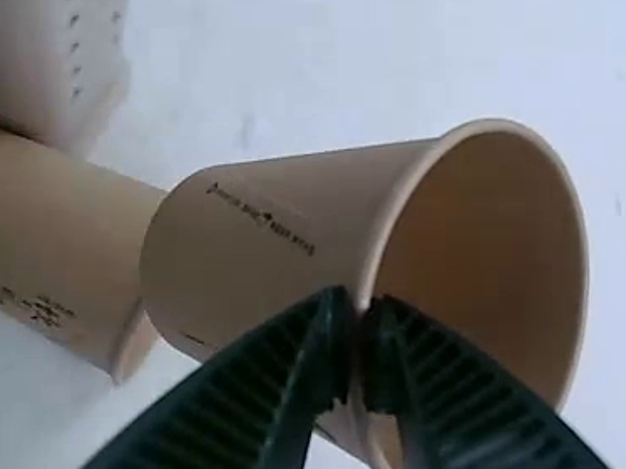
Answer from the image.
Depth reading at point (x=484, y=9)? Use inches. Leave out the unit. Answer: 16.3
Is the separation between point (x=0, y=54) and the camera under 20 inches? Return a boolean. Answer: True
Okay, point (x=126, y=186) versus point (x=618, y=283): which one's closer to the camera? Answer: point (x=126, y=186)
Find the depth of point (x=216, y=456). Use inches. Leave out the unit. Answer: 3.8
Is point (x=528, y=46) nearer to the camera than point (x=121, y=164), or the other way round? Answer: point (x=121, y=164)
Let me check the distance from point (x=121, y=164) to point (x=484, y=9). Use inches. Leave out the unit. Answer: 8.5
